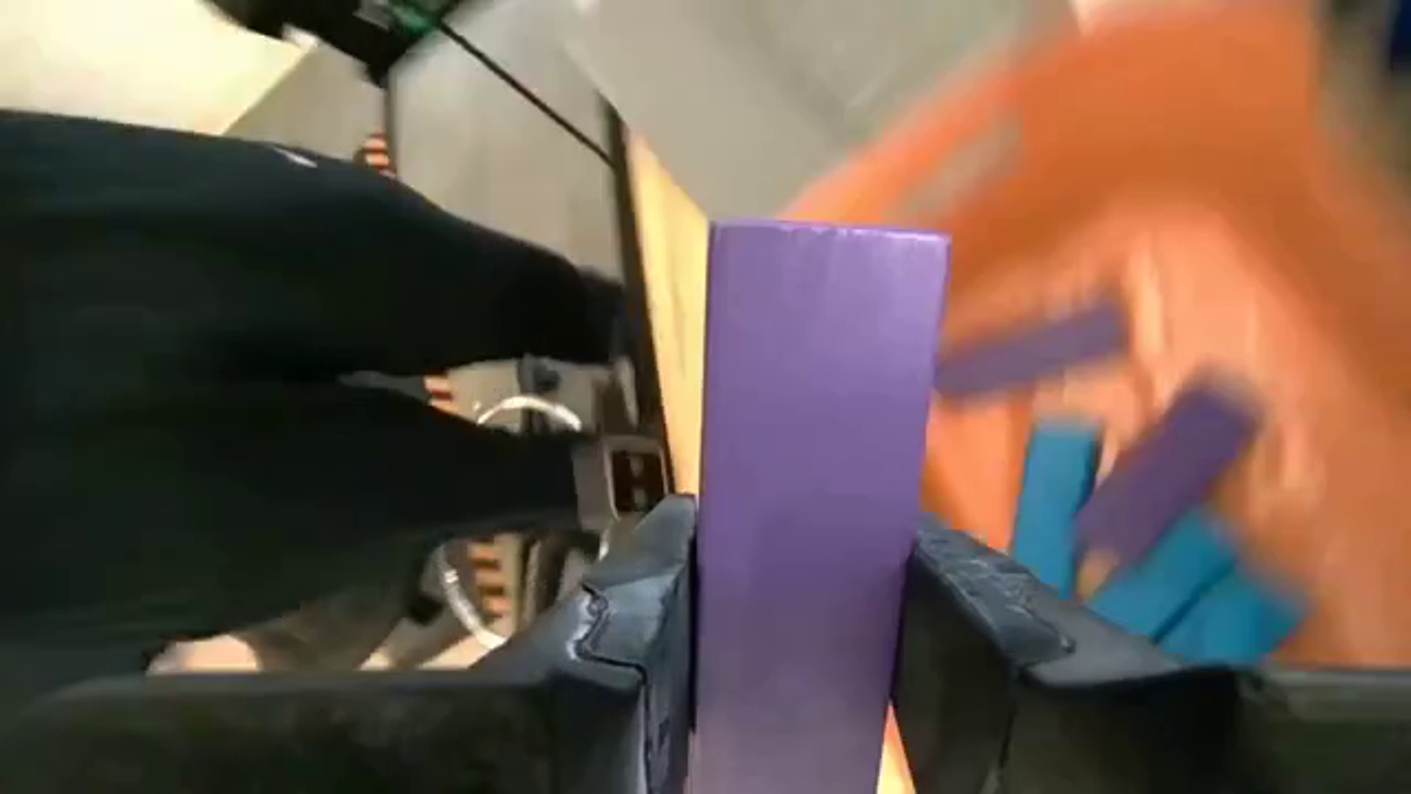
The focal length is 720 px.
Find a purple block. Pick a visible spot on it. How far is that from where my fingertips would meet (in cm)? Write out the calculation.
Where the fingertips would meet: pixel (785, 523), depth ≈ 10.9 cm
Purple block: pixel (825, 290), depth ≈ 7.9 cm
Ahead = object depth − fingertip depth = 7.9 − 10.9 = -3.0 cm
Right of the fingertips ≈ 0.2 cm
Down from the fingertips ≈ -3.1 cm
Straight-line distance = √(ahead² + right² + down²) = √((-3.0)² + 0.2² + (-3.1)²) = 4.3 cm
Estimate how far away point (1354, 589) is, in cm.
24.2
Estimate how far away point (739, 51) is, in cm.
41.9
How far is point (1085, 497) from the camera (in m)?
0.289
